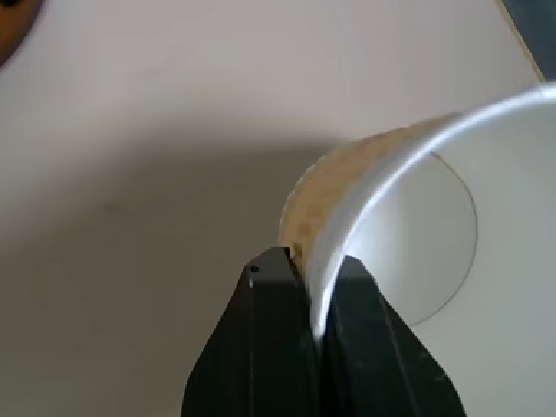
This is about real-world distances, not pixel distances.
Length of the straight line joining the spot at column 29, row 6 and the spot at column 29, row 157? 4.4 cm
What is the direct line distance between the spot at column 157, row 79 and the spot at column 198, row 160? 2.8 cm
How far is the spot at column 446, row 72 from the spot at column 160, row 6? 9.2 cm
Need depth of the spot at column 29, row 6 from the camera. 16.1 cm
Work out how much farther the spot at column 446, row 72 lies from the camera than the spot at column 29, row 157 does. 2.6 cm
Depth estimate for the spot at column 157, row 79, please. 16.9 cm
Could you estimate how far the spot at column 160, row 6 is from the camera? 17.2 cm
